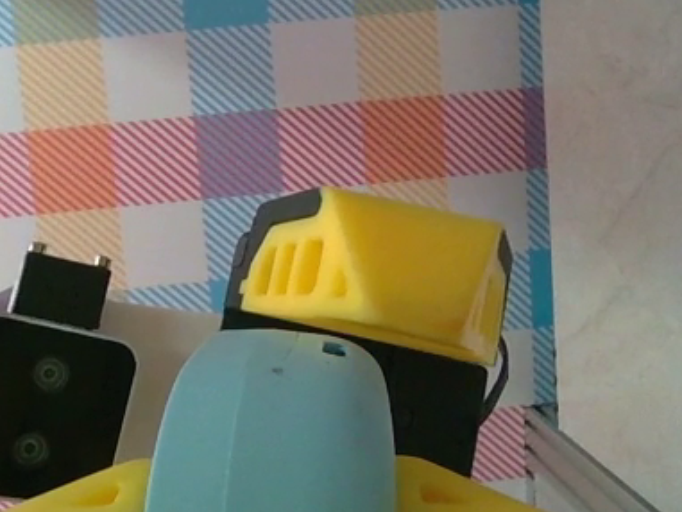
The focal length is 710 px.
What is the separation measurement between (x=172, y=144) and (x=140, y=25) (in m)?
0.125

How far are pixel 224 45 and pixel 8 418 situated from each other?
24.10 inches

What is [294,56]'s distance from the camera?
72.3cm

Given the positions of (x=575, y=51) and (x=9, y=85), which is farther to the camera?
(x=9, y=85)

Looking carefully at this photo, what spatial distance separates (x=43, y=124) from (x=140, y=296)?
0.205 m

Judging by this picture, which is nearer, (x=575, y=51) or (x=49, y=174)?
(x=575, y=51)

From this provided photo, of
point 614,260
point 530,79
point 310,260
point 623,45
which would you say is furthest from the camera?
point 530,79

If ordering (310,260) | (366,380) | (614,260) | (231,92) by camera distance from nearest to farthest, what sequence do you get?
1. (366,380)
2. (310,260)
3. (614,260)
4. (231,92)

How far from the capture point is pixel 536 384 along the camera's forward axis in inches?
32.10

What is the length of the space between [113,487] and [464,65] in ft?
2.388

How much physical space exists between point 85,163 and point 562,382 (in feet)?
1.725

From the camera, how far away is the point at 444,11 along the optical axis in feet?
2.438

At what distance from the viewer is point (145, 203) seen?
719 millimetres

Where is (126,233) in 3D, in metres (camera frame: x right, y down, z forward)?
(-0.226, -0.023, 0.720)

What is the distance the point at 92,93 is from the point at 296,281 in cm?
63.2

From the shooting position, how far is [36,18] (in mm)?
677

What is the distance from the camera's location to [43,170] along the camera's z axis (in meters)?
0.698

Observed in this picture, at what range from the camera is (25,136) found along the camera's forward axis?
2.266ft

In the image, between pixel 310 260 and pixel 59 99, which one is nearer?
pixel 310 260

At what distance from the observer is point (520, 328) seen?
31.63 inches

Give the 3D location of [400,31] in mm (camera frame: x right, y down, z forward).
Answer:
(60, -234, 738)

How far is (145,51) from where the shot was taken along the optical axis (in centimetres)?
69.8

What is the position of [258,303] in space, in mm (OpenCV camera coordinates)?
(-18, 10, 152)
